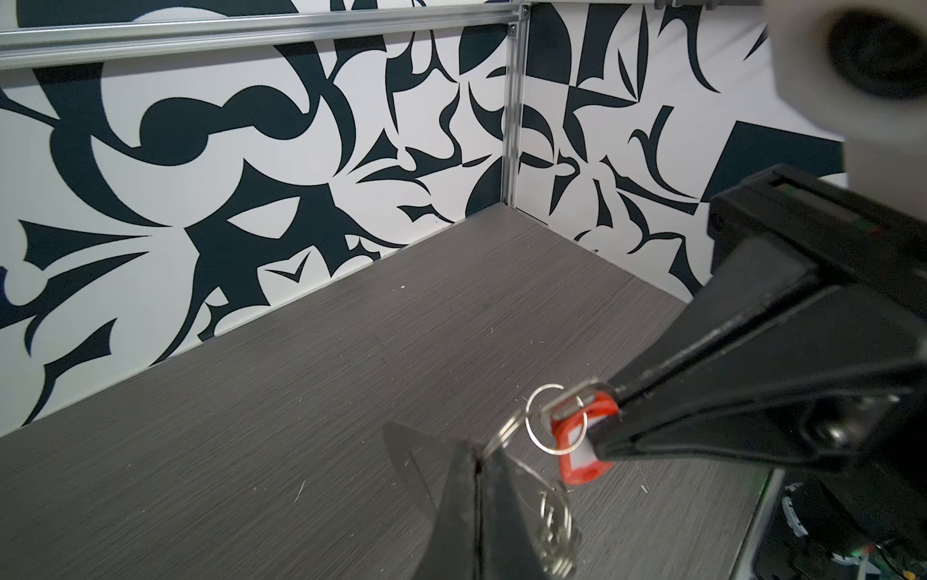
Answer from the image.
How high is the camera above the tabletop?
The camera is 0.439 m above the tabletop.
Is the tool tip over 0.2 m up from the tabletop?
yes
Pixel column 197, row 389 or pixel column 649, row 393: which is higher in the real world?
Of pixel column 197, row 389 and pixel column 649, row 393, pixel column 649, row 393 is higher.
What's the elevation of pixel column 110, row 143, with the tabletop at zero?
Pixel column 110, row 143 is 0.304 m above the tabletop.
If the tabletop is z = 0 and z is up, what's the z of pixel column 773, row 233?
Pixel column 773, row 233 is 0.385 m above the tabletop.
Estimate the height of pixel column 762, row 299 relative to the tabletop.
Pixel column 762, row 299 is 0.377 m above the tabletop.
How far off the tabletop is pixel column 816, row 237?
Relative to the tabletop, the height of pixel column 816, row 237 is 0.388 m.
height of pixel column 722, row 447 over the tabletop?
Pixel column 722, row 447 is 0.333 m above the tabletop.
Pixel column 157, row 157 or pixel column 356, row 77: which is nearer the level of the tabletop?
Of pixel column 157, row 157 and pixel column 356, row 77, pixel column 157, row 157 is lower.
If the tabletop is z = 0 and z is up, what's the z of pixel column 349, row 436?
Relative to the tabletop, the height of pixel column 349, row 436 is 0.000 m.
